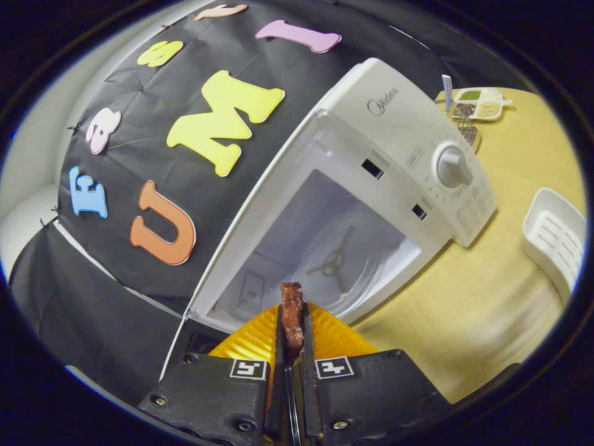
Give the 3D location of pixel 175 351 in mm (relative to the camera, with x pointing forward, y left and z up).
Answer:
(154, 145, -177)

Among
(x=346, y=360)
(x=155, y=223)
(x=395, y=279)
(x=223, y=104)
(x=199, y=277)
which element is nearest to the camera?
(x=346, y=360)

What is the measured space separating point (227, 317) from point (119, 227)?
31.67 inches

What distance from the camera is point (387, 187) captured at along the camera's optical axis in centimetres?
15.8

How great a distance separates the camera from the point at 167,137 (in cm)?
52.7

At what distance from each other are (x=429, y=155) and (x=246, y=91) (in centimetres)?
61.0

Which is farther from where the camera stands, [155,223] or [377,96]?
[155,223]

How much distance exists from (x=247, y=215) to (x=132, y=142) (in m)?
0.77

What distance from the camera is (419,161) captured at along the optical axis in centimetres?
13.4

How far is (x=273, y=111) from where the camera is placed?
1.704 feet

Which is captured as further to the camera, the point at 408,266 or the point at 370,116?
the point at 408,266

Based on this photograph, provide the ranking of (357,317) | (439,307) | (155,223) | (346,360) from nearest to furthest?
(346,360) → (439,307) → (357,317) → (155,223)

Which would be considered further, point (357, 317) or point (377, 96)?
point (357, 317)

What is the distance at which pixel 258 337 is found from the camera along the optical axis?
86mm

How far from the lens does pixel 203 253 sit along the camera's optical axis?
698 millimetres

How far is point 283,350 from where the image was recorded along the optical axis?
3.01 inches

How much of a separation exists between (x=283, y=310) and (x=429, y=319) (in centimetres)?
22.5

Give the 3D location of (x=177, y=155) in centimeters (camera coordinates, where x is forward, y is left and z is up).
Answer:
(55.7, 40.9, 27.3)

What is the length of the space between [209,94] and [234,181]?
0.38 m

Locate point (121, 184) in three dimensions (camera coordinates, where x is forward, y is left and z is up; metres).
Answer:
(0.554, 0.720, 0.192)

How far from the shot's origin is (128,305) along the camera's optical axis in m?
0.54

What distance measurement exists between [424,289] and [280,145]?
0.56 meters

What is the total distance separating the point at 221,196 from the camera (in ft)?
2.05
